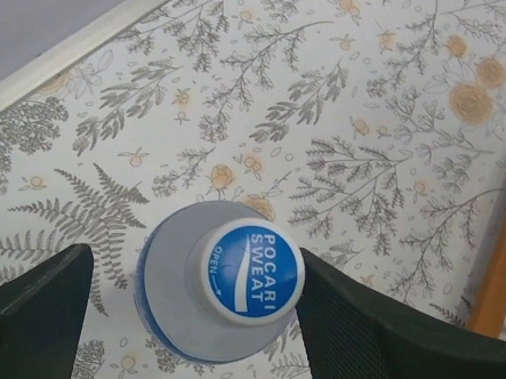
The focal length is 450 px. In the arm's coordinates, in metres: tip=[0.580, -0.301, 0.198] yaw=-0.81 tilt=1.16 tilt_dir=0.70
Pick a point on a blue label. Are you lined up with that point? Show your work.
Blue label: pixel (253, 265)
Going straight down, the gripper lands at: (187, 255)
Gap right in the picture ≈ 0.013 m
Gap up in the picture ≈ -0.008 m
Picture right, in the arm's axes = (cos(yaw), sin(yaw)) = (cos(-0.81), sin(-0.81)) = (0.689, -0.724)
Picture up, in the arm's axes = (-sin(yaw), cos(yaw)) = (0.724, 0.689)
Move = gap right × picture right + gap up × picture up = 0.013 × (0.689, -0.724) + (-0.008) × (0.724, 0.689) = (0.003, -0.015) m
Target = tip + move = (0.580, -0.301) + (0.003, -0.015) = (0.583, -0.316) m
Length of the move = √(0.003² + (-0.015)²) = 0.015 m
Lined up (within 0.02 m)? 0.015 < 0.02, so yes
